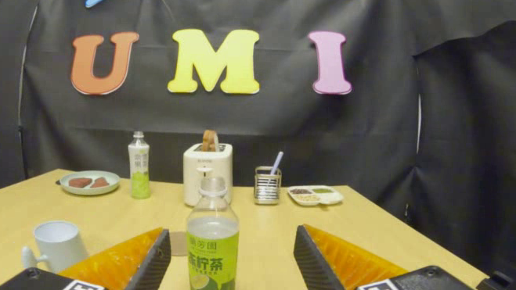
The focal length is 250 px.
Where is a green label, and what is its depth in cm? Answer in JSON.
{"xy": [212, 254], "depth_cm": 23.8}
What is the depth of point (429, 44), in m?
0.734
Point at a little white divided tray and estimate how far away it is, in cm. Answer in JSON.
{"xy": [309, 195], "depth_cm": 68.8}
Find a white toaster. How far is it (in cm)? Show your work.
Position in the image: (215, 160)
Edges: (183, 174), (232, 174)
Size in the image = 232 - 183 = 49 px
Real size ≈ 12.5 cm
Depth = focal length * real size / size in the image = 250 * 12.5 / 49 = 63.8 cm
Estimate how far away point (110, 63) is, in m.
0.879
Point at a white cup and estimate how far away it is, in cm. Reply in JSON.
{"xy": [55, 234], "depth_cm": 26.2}
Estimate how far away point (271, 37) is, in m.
0.899
